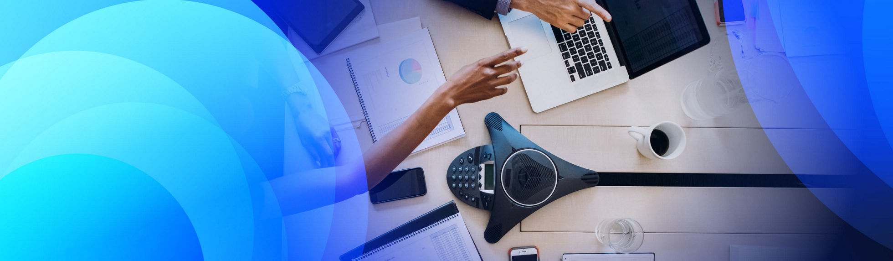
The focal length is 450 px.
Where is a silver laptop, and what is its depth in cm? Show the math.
Position in the image: (562, 59)
Endpoints: (505, 36), (625, 81)
Span in the image = sqrt((625 - 505)^2 + (81 - 36)^2) = 128 px
True span: about 30.6 cm
Distance = focal length * true span / span in the image = 450 * 30.6 / 128 = 107.6 cm
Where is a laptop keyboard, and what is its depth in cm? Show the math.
Position in the image: (582, 50)
Endpoints: (556, 27), (594, 73)
Span in the image = sqrt((594 - 556)^2 + (73 - 27)^2) = 60 px
True span: about 14.2 cm
Distance = focal length * true span / span in the image = 450 * 14.2 / 60 = 106.5 cm
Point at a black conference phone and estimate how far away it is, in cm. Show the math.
Position in the image: (513, 177)
Endpoints: (446, 177), (597, 179)
Span in the image = sqrt((597 - 446)^2 + (179 - 177)^2) = 151 px
True span: about 35.7 cm
Distance = focal length * true span / span in the image = 450 * 35.7 / 151 = 106.4 cm
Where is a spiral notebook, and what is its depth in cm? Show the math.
Position in the image: (400, 86)
Endpoints: (372, 45), (441, 143)
Span in the image = sqrt((441 - 372)^2 + (143 - 45)^2) = 120 px
True span: about 29.0 cm
Distance = focal length * true span / span in the image = 450 * 29.0 / 120 = 108.8 cm
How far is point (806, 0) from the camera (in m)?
0.97
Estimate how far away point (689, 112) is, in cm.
108.3
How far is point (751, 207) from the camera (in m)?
1.10
